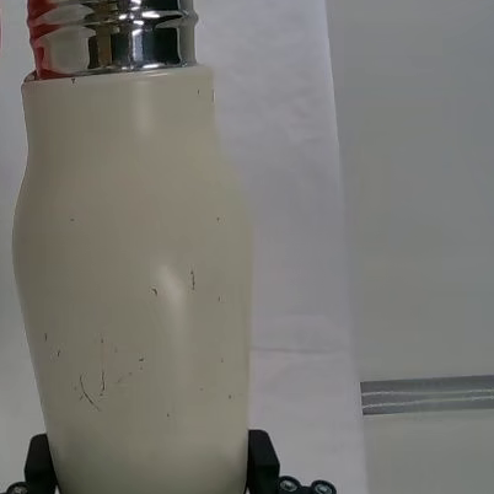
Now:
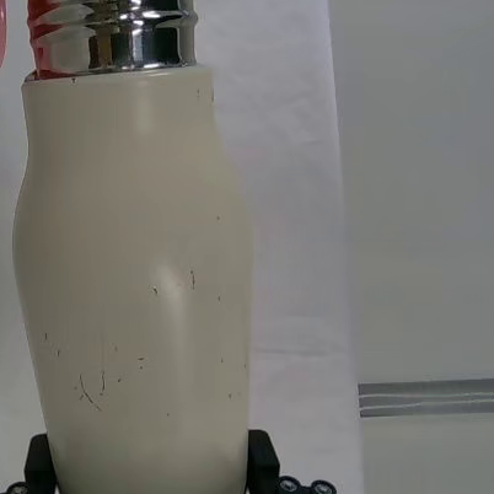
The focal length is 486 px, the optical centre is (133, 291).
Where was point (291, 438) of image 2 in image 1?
[293, 437]
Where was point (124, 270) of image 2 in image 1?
[116, 275]
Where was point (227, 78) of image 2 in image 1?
[226, 77]
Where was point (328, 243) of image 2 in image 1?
[328, 242]
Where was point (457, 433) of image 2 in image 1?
[460, 430]
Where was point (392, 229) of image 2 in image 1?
[393, 226]
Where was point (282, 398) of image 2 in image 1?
[283, 397]
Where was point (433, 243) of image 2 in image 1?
[434, 241]
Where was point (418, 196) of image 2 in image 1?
[418, 193]
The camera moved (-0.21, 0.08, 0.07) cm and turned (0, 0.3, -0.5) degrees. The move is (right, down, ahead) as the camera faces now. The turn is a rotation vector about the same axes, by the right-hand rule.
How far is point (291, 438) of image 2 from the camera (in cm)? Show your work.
Same point in image 1: (293, 437)
Lens distortion: small
Without the rotation = (293, 437) rotated by (0, -0.3, 0.5) degrees = (289, 438)
Shift in x = 289 − 291 = -2 px, too small to triangulate
Estimated depth ≈ 52.2 cm
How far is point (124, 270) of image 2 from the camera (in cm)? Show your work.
Same point in image 1: (116, 275)
Lens distortion: small
Without the rotation = (116, 275) rotated by (0, -0.3, 0.5) degrees = (114, 275)
Shift in x = 114 − 124 = -10 px
Pixels from centre = 114 − 133 = -19 px
Depth = (focal length × move right − pixels from centre × move ahead) / shift = (486 × (-0.21) − (-19) × 0.07) / (-10) = (-102.06 − (-1.33)) / (-10) = -100.73 / (-10) = 10.1 cm
